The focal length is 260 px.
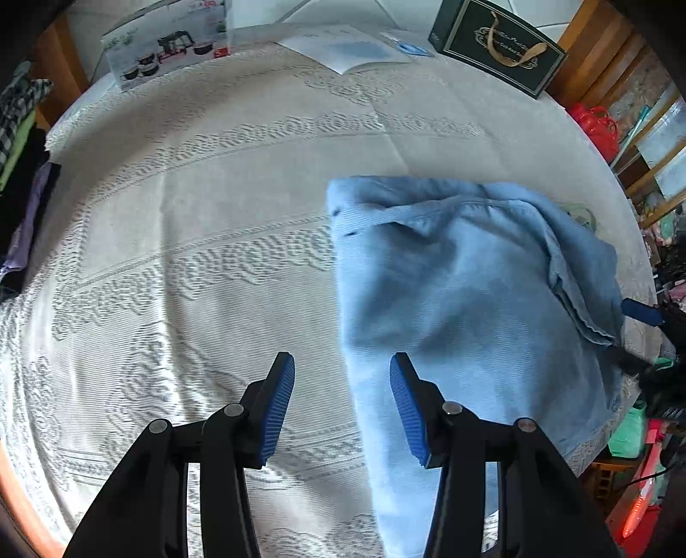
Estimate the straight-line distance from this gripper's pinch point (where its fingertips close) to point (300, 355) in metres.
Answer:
0.048

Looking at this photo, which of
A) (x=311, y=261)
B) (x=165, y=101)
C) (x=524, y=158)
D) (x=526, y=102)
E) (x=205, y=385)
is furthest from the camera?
(x=526, y=102)

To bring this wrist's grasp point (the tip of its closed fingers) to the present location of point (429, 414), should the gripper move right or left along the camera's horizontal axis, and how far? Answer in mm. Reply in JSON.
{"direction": "right", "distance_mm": 28}

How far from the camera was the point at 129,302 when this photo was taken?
0.160m

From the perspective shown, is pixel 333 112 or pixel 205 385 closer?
pixel 205 385

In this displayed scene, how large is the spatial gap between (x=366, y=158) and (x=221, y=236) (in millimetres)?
146

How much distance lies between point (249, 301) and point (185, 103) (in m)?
0.278

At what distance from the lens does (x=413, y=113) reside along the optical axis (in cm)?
25.8

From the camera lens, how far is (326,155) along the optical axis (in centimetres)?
21.9

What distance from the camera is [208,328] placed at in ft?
0.542

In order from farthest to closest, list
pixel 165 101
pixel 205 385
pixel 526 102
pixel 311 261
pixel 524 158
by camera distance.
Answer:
pixel 526 102
pixel 524 158
pixel 165 101
pixel 311 261
pixel 205 385

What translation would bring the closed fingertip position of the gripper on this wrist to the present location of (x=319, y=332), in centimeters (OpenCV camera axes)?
(-1.4, -0.6, 4.5)

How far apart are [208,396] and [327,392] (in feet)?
0.268

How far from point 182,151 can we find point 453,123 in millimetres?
317

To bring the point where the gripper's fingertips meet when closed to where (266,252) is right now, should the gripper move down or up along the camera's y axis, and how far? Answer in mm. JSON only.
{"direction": "up", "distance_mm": 62}

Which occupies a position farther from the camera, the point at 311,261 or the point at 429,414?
the point at 311,261

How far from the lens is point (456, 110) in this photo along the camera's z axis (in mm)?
279

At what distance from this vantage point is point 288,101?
0.238 metres

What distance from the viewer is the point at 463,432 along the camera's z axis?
62 millimetres

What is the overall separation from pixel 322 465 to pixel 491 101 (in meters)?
0.549

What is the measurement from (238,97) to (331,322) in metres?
0.279

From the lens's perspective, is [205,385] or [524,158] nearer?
[205,385]

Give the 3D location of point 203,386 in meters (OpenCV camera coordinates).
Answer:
(-0.093, 0.066, 0.154)

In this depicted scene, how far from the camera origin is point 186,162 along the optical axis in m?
0.201

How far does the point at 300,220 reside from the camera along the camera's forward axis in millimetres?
197

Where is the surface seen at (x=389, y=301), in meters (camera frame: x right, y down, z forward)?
(0.029, 0.007, 0.157)

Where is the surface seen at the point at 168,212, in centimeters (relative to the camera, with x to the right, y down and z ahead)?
(-14.7, -6.6, 18.5)
